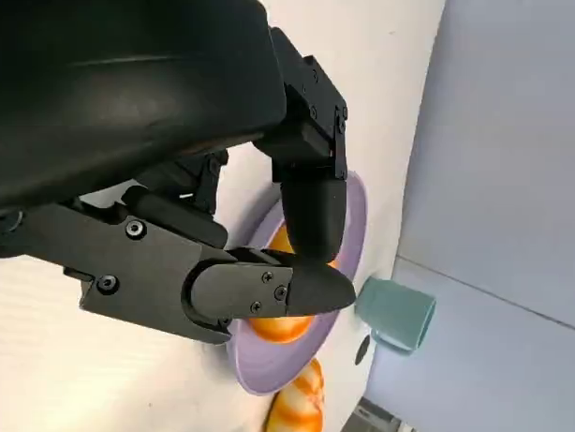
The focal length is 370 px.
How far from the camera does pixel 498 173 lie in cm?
48.0

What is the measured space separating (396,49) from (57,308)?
14.63 inches

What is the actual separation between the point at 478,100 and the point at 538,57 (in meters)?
0.076

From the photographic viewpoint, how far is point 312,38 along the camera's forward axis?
0.256 meters

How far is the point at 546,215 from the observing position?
46.3 centimetres

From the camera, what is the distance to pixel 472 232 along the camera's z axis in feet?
1.735

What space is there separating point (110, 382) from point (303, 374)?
0.795ft

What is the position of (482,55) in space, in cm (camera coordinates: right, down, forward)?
(23.9, -19.7, 44.5)

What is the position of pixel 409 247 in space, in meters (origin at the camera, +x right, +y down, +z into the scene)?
(0.200, 0.052, 0.603)

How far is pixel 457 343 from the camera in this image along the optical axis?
1.997ft

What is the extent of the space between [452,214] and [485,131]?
12.6cm

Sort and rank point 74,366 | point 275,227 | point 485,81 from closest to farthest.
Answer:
point 74,366 < point 275,227 < point 485,81

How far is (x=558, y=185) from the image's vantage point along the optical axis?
444mm

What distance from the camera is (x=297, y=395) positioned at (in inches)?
15.14

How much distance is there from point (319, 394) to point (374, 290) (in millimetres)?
169

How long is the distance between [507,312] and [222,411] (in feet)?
1.462

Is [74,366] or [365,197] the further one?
[365,197]

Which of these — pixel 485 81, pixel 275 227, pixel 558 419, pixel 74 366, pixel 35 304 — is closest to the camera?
pixel 35 304

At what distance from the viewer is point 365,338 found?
638mm

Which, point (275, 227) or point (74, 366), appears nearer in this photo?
point (74, 366)

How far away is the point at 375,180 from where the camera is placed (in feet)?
1.463

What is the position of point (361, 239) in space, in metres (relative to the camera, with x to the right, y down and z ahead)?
(0.077, 0.024, 0.382)
